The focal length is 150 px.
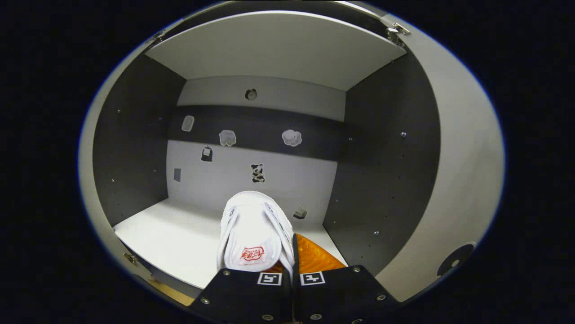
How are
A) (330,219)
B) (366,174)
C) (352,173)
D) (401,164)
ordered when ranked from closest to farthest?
(401,164), (366,174), (352,173), (330,219)

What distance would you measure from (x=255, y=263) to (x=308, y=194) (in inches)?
11.79

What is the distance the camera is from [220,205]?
0.361 metres

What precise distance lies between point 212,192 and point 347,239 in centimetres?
36.0

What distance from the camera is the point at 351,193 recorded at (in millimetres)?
270

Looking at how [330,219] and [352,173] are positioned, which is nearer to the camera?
[352,173]

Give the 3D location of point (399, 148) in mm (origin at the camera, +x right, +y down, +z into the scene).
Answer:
(149, -26, 149)

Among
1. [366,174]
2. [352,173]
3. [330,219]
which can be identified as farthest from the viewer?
[330,219]

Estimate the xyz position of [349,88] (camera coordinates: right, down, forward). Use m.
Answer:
(0.166, -0.237, 0.312)

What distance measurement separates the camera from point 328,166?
0.367m

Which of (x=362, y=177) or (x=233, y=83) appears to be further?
(x=233, y=83)

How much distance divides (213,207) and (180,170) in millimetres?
156

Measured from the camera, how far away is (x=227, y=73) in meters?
0.293

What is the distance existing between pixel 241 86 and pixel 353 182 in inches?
14.87

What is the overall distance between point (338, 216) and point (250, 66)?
46.3 cm

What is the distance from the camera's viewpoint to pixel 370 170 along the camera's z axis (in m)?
0.218

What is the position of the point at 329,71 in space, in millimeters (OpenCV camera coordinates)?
(97, -246, 255)

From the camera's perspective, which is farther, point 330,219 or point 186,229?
point 330,219

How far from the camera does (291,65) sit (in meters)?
0.251

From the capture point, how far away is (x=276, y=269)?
82mm

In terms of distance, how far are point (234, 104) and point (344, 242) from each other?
0.447 m

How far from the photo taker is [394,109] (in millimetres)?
155

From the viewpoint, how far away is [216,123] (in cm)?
32.3
